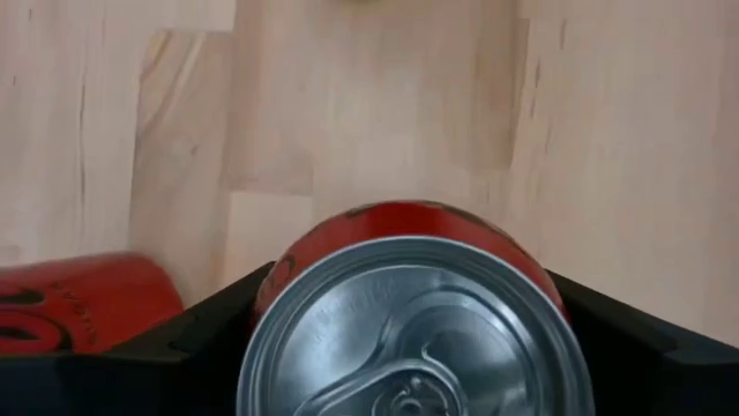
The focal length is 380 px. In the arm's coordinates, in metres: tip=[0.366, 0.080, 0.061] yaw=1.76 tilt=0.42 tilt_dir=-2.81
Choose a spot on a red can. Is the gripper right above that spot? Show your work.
Red can: at (83, 302)
Going straight down, the gripper lands at: (404, 273)
Gap right in the picture ≈ -0.113 m
Gap up in the picture ≈ -0.014 m
Picture right, in the arm's axes = (cos(yaw), sin(yaw)) = (cos(1.76), sin(1.76)) = (-0.188, 0.982)
Picture up, in the arm's axes = (-sin(yaw), cos(yaw)) = (-0.982, -0.188)
Move = gap right * picture right + gap up * picture up = -0.113 * (-0.188, 0.982) + (-0.014) * (-0.982, -0.188) = (0.035, -0.108) m
Goal = tip + move = (0.366, 0.080) + (0.035, -0.108) = (0.401, -0.028) m
Length of the move = sqrt(0.035^2 + (-0.108)^2) = 0.114 m
Lined up (within 0.02 m)? 0.114 >= 0.02, so no
